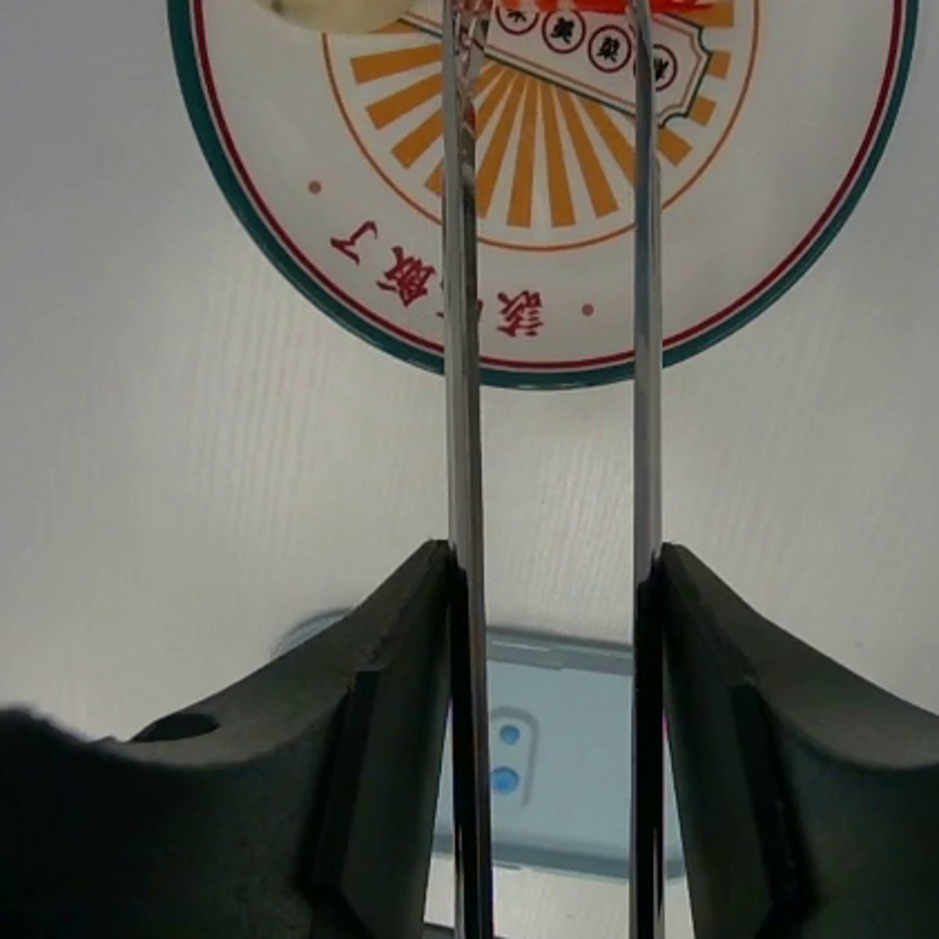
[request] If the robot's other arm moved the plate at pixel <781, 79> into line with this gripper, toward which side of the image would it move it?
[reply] Left.
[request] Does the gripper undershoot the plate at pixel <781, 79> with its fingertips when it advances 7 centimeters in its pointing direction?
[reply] Yes.
